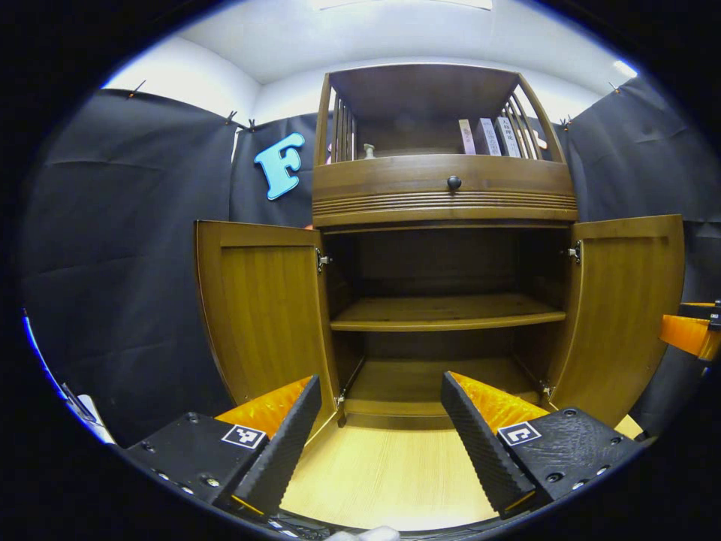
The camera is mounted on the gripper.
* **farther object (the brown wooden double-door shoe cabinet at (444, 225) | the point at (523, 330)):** The point at (523, 330)
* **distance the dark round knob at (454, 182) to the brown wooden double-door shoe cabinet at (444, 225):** 0.094 m
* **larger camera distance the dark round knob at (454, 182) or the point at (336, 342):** The point at (336, 342)
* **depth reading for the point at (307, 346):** 0.425 m
